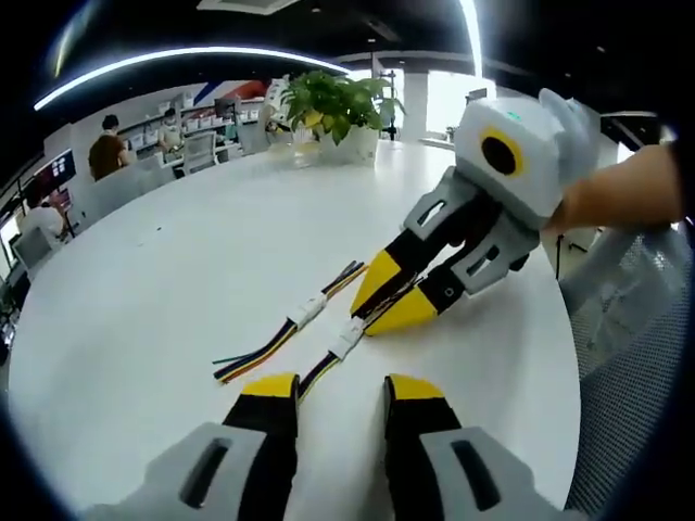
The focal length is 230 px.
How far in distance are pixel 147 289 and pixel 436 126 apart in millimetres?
5412

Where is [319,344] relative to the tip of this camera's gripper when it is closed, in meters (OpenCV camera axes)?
(-0.014, 0.000, 0.024)

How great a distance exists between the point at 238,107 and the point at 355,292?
437.1 centimetres

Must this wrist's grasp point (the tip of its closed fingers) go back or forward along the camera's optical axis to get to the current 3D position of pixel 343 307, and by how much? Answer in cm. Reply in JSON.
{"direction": "forward", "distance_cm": 5.2}

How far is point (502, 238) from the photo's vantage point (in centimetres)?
12.0

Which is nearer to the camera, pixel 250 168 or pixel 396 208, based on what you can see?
pixel 396 208

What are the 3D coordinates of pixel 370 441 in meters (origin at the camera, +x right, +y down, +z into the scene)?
(0.014, 0.090, 0.095)

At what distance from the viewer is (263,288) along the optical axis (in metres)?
0.193

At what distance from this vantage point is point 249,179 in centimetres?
54.4

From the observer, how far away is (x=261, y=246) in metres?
0.251

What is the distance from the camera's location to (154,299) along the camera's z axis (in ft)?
0.572

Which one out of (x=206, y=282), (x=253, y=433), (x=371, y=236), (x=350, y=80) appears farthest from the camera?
(x=350, y=80)

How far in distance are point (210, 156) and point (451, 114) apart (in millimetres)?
4605

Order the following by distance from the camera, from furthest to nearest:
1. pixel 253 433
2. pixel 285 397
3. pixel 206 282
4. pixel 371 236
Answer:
pixel 371 236, pixel 206 282, pixel 285 397, pixel 253 433

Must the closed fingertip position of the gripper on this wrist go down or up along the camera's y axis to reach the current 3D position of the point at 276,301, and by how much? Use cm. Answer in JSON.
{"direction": "up", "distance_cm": 2.5}

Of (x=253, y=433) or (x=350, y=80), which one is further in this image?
(x=350, y=80)

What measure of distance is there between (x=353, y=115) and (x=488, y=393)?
27.65 inches

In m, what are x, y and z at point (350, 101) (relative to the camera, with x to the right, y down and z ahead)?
(0.018, -0.479, 0.524)

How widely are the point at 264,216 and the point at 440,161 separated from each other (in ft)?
2.810

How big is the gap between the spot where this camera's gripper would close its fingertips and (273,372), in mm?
44

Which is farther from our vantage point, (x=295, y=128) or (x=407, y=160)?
(x=407, y=160)

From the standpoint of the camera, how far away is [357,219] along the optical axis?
309 mm

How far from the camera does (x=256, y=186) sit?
474mm

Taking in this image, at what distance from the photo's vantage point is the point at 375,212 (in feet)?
1.086

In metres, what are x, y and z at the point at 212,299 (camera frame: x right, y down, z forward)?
(-0.117, 0.026, 0.179)

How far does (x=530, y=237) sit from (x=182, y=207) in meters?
0.570

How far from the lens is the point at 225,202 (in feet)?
1.291
